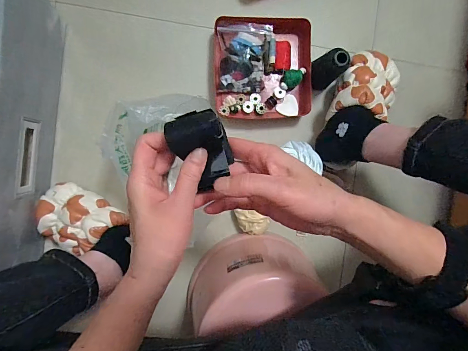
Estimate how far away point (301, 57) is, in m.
0.534
